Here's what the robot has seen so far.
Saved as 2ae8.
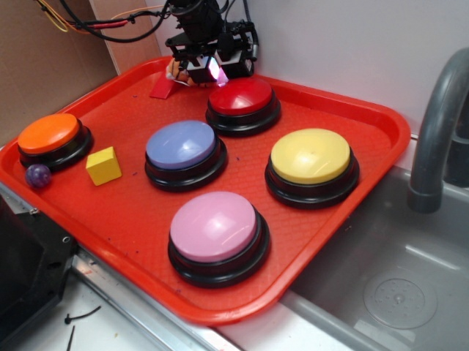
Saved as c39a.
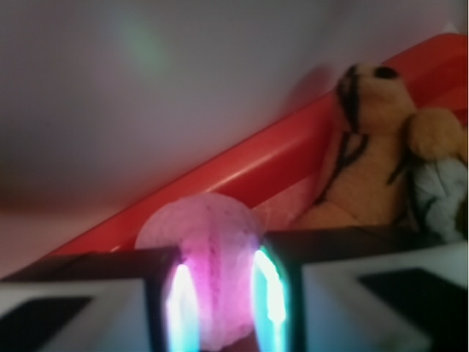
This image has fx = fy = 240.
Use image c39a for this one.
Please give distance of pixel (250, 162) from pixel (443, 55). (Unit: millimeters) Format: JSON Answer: {"result_mm": 87}
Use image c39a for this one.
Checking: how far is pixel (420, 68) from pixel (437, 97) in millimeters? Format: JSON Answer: {"result_mm": 18}
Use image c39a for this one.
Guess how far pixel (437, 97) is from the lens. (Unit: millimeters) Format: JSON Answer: {"result_mm": 90}
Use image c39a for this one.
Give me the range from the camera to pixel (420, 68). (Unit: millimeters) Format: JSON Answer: {"result_mm": 83}
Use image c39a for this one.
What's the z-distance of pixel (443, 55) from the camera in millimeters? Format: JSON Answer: {"result_mm": 82}
